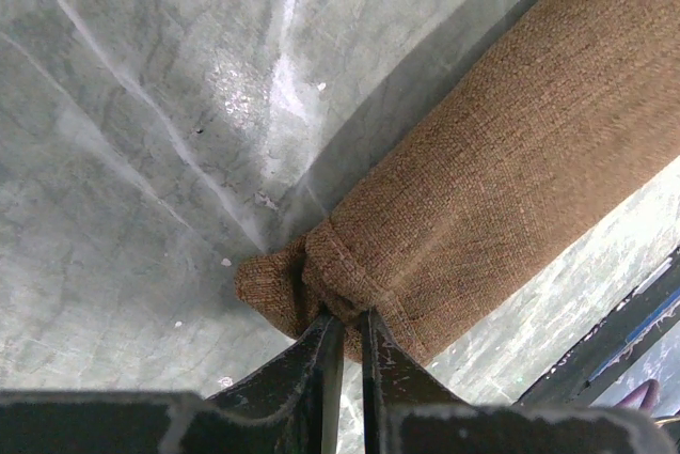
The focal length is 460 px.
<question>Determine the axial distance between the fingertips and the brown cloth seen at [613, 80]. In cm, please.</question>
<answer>3.5 cm</answer>
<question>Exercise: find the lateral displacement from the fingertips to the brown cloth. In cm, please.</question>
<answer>7.1 cm right</answer>
